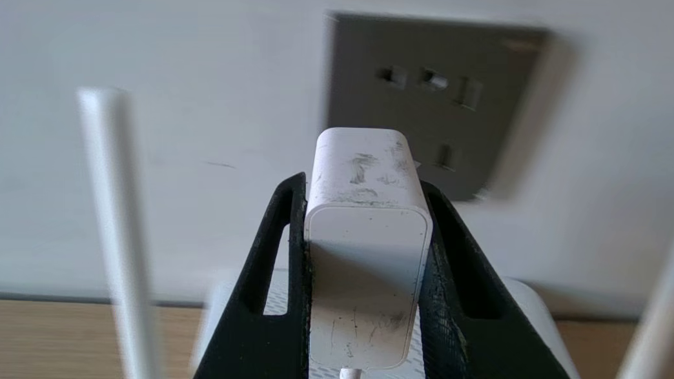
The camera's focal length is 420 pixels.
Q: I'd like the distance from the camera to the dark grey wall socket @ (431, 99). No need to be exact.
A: 7in
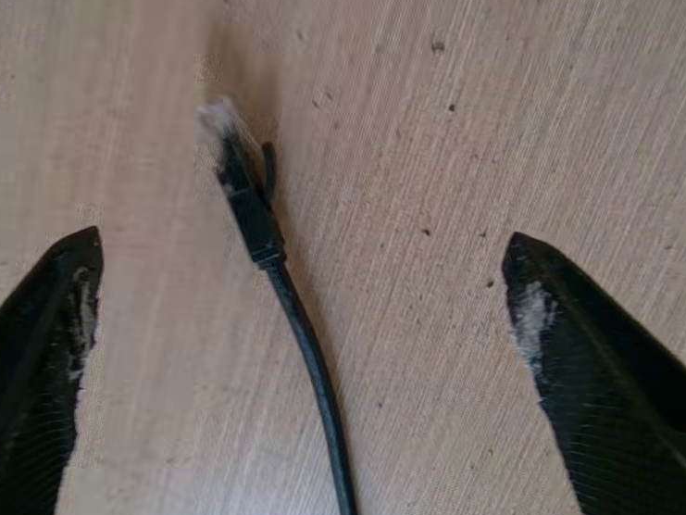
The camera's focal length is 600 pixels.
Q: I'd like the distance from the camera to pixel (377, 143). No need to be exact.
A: 6in
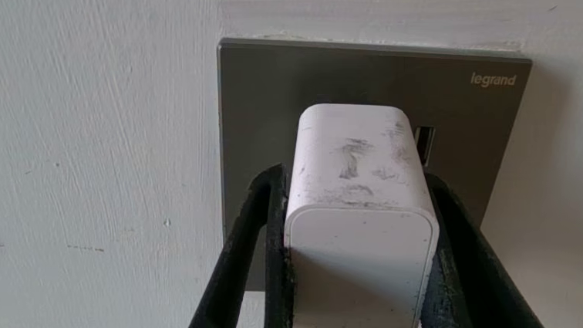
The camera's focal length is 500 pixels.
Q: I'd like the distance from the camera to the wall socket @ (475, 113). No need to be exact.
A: 6in
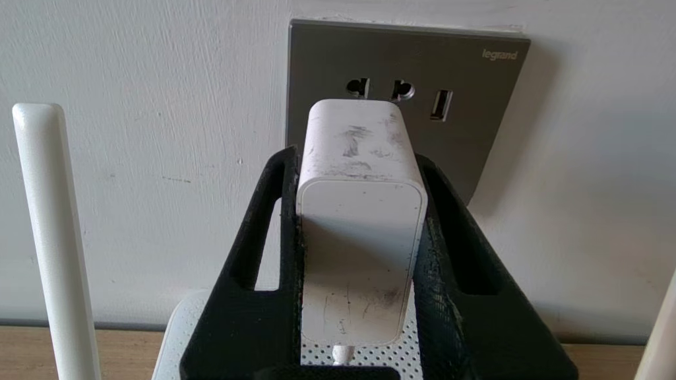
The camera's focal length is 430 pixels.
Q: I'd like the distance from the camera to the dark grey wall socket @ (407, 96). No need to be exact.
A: 7in
